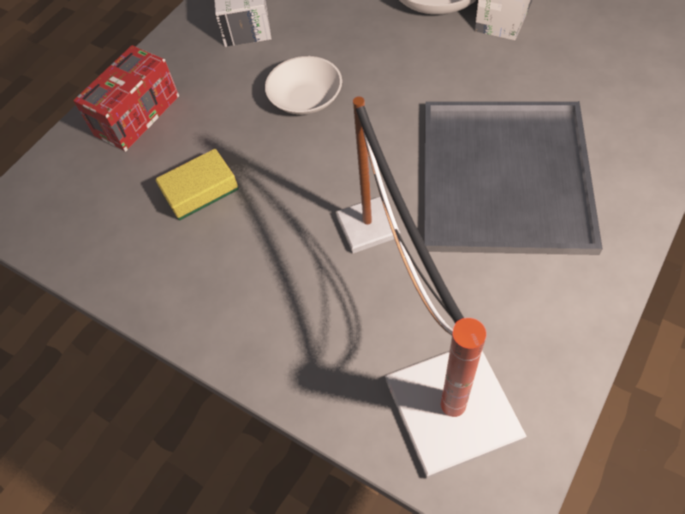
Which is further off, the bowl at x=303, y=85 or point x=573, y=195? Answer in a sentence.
Between the bowl at x=303, y=85 and point x=573, y=195, the one lying at greater depth is the bowl at x=303, y=85.
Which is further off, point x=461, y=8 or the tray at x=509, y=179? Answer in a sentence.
Between point x=461, y=8 and the tray at x=509, y=179, the one lying at greater depth is point x=461, y=8.
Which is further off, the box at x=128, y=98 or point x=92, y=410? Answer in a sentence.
Between the box at x=128, y=98 and point x=92, y=410, the one lying at greater depth is point x=92, y=410.
